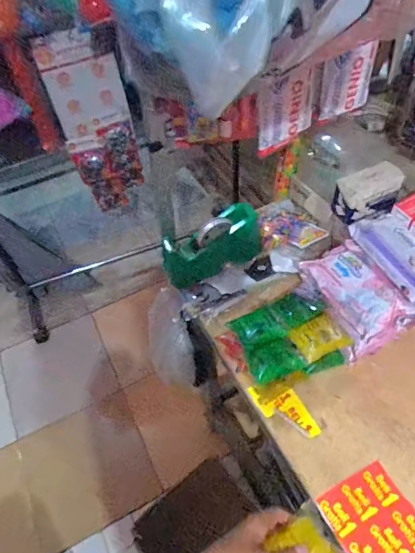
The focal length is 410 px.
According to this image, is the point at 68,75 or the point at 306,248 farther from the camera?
the point at 68,75

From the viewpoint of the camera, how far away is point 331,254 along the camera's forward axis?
0.753 metres

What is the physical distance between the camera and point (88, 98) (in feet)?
4.079

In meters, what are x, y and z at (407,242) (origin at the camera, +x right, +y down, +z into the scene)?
(0.344, -0.059, 0.705)

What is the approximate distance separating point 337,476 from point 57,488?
3.829 feet

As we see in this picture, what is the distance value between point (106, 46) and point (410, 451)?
1206 millimetres

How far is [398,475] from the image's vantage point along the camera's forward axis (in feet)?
1.983

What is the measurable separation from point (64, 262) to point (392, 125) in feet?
5.700

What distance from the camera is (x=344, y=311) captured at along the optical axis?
66.6 centimetres

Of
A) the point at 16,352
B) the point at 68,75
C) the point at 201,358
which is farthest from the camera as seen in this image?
the point at 16,352

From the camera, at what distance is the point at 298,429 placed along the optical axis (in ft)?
2.144

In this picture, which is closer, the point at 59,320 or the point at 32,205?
the point at 59,320

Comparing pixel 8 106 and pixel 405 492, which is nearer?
pixel 405 492

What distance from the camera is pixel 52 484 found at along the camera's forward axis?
142.7cm

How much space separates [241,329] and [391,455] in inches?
11.62

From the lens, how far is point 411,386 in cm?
67.3

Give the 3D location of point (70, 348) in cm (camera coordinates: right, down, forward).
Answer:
(-61.1, 32.3, 183.2)

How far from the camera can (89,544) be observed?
1.258m

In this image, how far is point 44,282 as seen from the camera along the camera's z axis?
5.710ft

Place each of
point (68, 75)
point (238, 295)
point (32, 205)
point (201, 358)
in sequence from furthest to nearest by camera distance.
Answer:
point (32, 205), point (68, 75), point (201, 358), point (238, 295)

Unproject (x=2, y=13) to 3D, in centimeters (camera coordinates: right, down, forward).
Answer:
(-48.0, -61.7, 96.2)

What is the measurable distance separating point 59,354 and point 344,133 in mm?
1493

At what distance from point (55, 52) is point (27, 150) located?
2.467 ft
